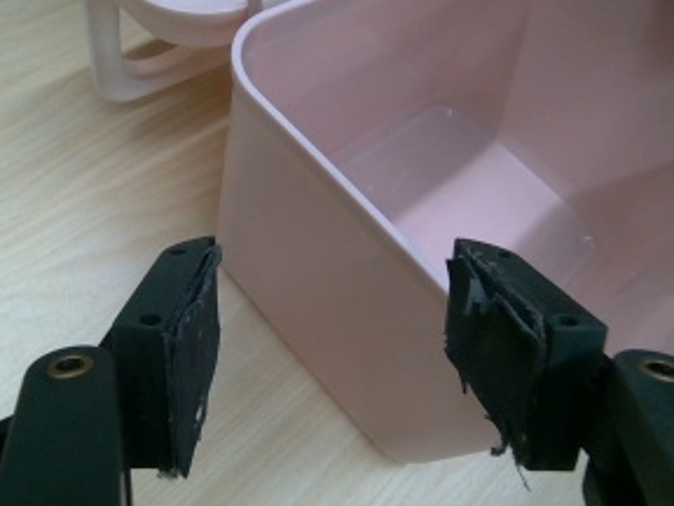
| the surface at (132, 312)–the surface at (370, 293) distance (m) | 0.099 |
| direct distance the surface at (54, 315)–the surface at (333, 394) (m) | 0.133 |
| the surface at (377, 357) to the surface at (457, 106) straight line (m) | 0.225 |
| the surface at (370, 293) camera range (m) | 0.164 |
